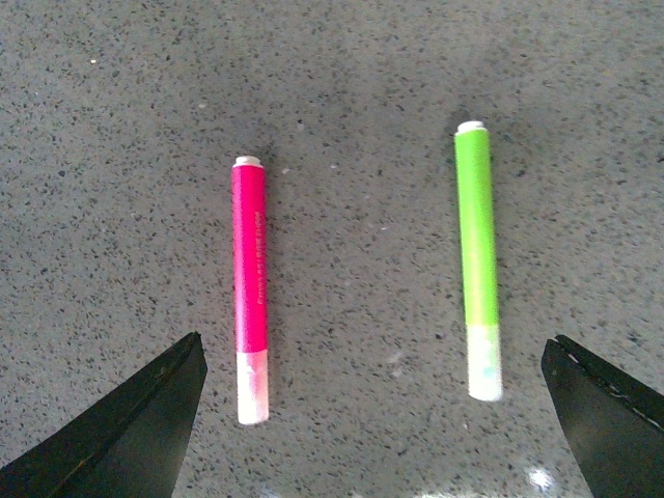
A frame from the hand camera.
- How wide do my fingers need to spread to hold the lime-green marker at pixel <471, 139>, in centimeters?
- Approximately 1.5 cm.
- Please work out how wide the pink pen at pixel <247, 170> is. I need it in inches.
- About 0.6 in.
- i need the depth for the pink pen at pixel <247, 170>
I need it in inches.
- About 8.0 in.
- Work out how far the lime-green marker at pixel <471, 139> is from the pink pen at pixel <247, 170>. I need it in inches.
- That's roughly 4.2 in.
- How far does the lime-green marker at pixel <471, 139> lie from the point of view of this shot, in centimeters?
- About 19.1 cm.
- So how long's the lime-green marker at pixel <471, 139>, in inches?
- close to 5.1 in
